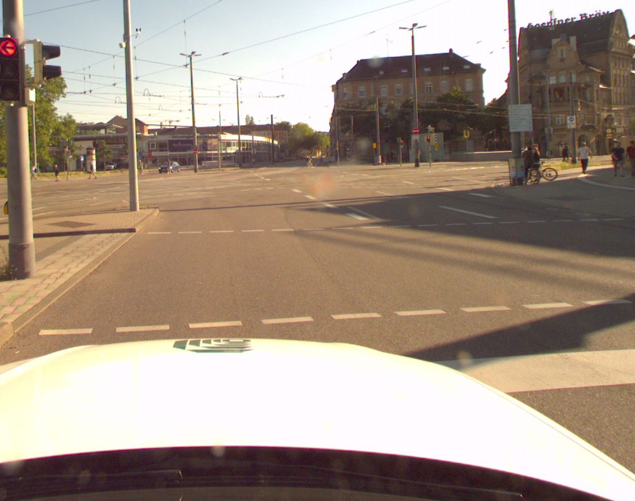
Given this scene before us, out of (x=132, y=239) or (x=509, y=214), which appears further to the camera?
(x=509, y=214)

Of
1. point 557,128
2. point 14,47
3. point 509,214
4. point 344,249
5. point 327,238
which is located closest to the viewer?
point 14,47

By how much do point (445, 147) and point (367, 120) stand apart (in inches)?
530

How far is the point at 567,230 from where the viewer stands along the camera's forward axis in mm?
11454

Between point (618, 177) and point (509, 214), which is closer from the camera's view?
point (509, 214)

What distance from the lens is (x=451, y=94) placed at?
8109 cm

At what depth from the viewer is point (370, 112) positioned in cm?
8015

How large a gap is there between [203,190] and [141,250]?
49.8ft

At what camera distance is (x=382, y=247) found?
905 cm

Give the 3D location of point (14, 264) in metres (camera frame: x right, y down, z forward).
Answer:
(-4.00, 0.27, 5.70)

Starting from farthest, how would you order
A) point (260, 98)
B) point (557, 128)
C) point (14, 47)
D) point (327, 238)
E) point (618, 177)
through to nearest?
point (557, 128), point (260, 98), point (618, 177), point (327, 238), point (14, 47)

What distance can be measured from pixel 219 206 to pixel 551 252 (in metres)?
9.81

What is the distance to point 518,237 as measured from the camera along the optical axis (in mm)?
10411

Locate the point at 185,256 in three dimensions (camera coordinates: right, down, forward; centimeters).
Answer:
(-217, 14, 760)

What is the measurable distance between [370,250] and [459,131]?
79845 mm

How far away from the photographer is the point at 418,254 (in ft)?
27.4

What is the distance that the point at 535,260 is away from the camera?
8.03m

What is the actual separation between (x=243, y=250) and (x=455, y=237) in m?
4.34

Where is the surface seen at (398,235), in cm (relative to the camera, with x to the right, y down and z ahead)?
(149, -34, 1024)

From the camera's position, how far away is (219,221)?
11927mm

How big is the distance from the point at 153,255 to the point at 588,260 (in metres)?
6.54

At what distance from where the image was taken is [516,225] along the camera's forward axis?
39.8 ft

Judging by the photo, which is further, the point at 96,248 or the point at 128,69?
the point at 128,69
